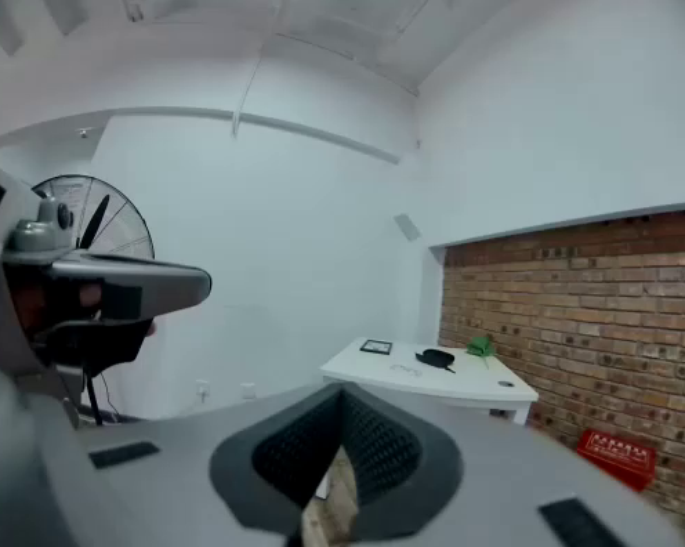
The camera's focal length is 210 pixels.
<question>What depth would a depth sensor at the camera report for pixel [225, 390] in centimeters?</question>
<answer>107.0cm</answer>
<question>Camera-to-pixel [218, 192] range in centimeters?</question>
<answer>111.7cm</answer>
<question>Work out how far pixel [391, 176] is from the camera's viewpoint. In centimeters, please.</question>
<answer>157.5cm</answer>
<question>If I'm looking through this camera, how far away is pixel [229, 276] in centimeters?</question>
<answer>112.7cm</answer>
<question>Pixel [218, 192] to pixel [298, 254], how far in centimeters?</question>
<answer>63.4cm</answer>
